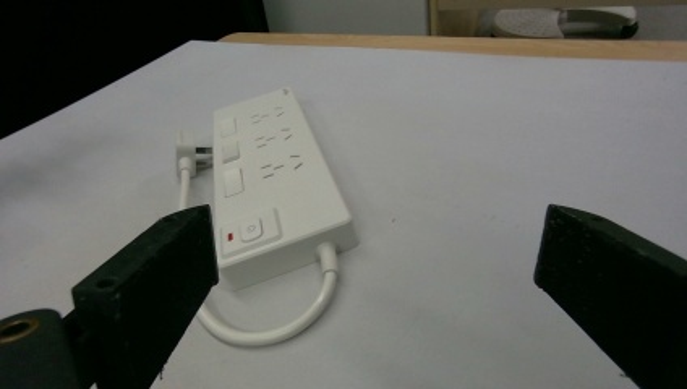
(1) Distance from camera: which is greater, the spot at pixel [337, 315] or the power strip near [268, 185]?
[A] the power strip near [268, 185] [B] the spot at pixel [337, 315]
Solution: A
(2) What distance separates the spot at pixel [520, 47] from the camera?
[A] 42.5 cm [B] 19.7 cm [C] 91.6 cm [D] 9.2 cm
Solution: A
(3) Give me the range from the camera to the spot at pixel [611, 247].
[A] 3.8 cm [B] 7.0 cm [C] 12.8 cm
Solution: B
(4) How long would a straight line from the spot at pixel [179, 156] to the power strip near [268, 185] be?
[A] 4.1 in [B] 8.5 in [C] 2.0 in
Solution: A
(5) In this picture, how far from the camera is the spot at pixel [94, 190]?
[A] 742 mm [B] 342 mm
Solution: B
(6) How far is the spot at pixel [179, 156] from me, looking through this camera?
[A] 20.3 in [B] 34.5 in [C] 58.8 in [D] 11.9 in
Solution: D
